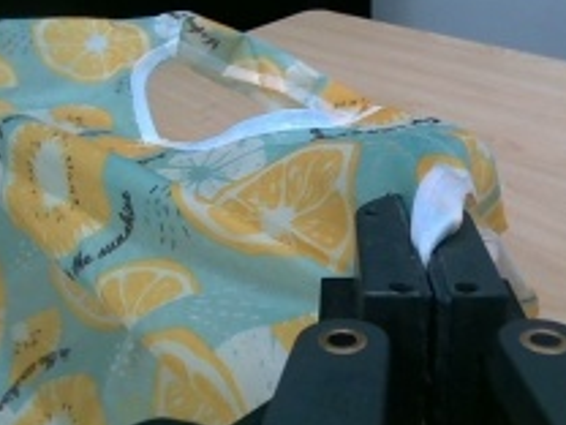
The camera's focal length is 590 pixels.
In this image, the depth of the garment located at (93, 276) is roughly 18 centimeters.
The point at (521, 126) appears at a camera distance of 46 centimeters.
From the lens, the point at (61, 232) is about 20 centimeters away.
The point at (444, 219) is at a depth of 9 centimeters.
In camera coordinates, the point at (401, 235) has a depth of 9 centimeters.
